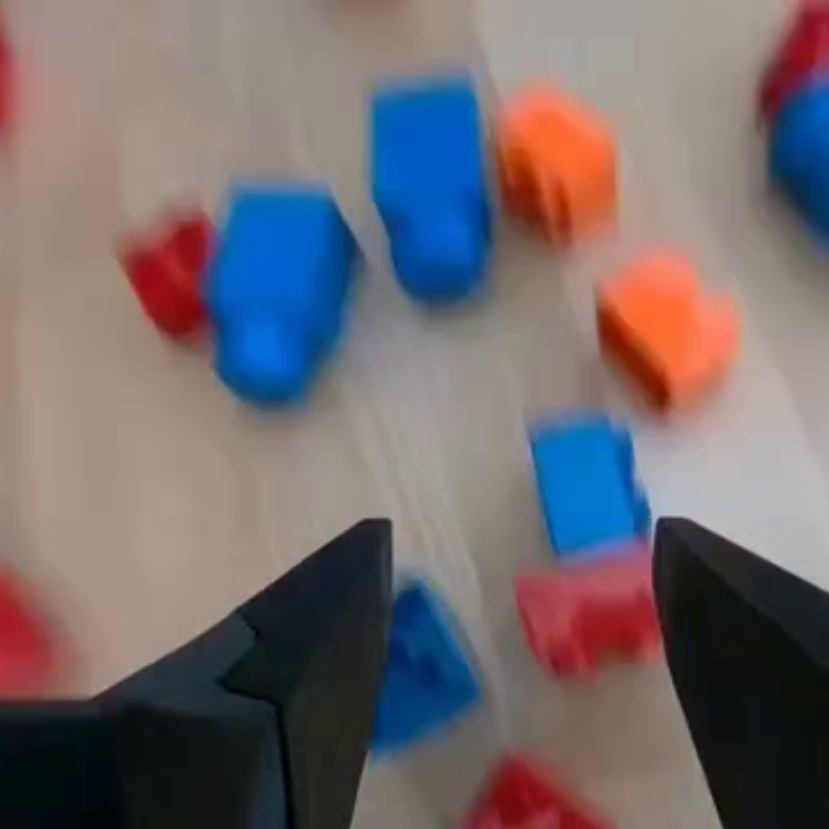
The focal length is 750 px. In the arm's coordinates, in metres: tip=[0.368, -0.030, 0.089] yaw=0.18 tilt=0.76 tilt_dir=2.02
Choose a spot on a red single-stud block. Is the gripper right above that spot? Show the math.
Red single-stud block: pixel (590, 618)
Going straight down, the gripper lands at: (569, 600)
Offset right in the image ≈ 0.004 m
Offset up in the image ≈ -0.004 m
Image right, in the arm's axes = (cos(yaw), sin(yaw)) = (cos(0.18), sin(0.18)) = (0.984, 0.179)
Image up, in the arm's axes = (-sin(yaw), cos(yaw)) = (-0.179, 0.984)
Move = offset right × image right + offset up × image up = 0.004 × (0.984, 0.179) + (-0.004) × (-0.179, 0.984) = (0.005, -0.003) m
Target = tip + move = (0.368, -0.030) + (0.005, -0.003) = (0.373, -0.033) m
Length of the move = √(0.005² + (-0.003)²) = 0.006 m
Lined up (within 0.02 m)? 0.006 < 0.02, so yes
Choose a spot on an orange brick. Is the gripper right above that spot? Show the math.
Orange brick: pixel (666, 325)
Going straight down, the gripper lands at: (569, 600)
Offset right in the image ≈ 0.027 m
Offset up in the image ≈ 0.064 m
Image right, in the arm's axes = (cos(yaw), sin(yaw)) = (cos(0.18), sin(0.18)) = (0.984, 0.179)
Image up, in the arm's axes = (-sin(yaw), cos(yaw)) = (-0.179, 0.984)
Move = offset right × image right + offset up × image up = 0.027 × (0.984, 0.179) + 0.064 × (-0.179, 0.984) = (0.015, 0.068) m
Target = tip + move = (0.368, -0.030) + (0.015, 0.068) = (0.383, 0.038) m
Length of the move = √(0.015² + 0.068²) = 0.070 m
Lined up (within 0.02 m)? 0.070 ≥ 0.02, so no
